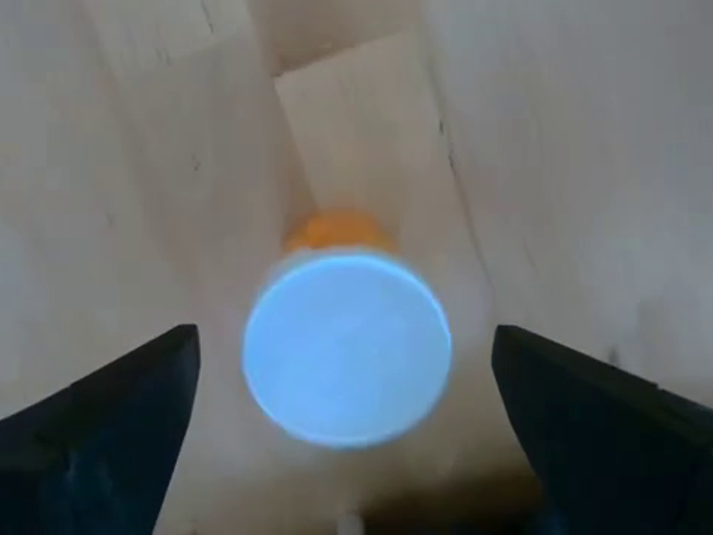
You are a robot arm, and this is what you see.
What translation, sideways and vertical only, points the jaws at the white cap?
Left 1 mm, then up 2 mm
